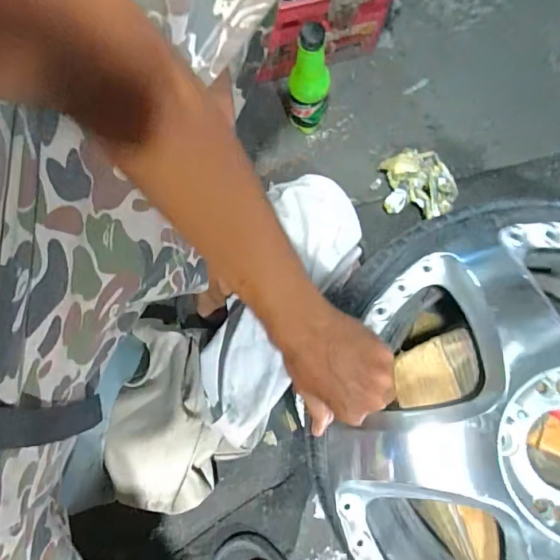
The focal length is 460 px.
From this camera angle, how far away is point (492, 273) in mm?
516

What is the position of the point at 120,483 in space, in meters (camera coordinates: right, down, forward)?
(-0.186, 0.236, 0.532)

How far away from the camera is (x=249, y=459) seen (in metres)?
0.64

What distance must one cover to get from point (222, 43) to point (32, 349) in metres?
0.24

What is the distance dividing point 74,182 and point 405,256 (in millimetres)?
372

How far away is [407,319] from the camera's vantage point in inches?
20.60

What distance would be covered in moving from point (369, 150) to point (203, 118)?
518 millimetres

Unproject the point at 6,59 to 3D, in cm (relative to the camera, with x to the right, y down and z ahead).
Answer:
(-10.6, -8.5, 17.8)

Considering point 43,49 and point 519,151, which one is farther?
point 519,151

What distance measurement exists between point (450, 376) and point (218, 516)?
1.239ft

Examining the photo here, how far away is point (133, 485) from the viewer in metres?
0.53

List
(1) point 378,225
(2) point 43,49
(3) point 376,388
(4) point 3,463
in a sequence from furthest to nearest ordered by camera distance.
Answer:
(1) point 378,225 > (3) point 376,388 > (4) point 3,463 > (2) point 43,49

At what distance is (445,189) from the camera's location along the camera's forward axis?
2.131 ft

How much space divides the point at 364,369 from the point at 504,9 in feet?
2.31

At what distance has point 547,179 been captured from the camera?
70.0 centimetres

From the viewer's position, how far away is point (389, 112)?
0.73 m

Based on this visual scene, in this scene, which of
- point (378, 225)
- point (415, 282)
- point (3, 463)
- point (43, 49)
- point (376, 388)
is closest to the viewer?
point (43, 49)

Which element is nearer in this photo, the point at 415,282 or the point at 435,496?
the point at 435,496

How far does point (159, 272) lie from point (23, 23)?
0.685 ft

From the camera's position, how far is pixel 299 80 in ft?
1.99

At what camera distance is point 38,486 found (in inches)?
11.81

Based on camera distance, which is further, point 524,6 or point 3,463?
point 524,6

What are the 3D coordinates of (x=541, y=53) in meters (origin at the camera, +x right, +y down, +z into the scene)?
(0.419, -0.363, 0.738)
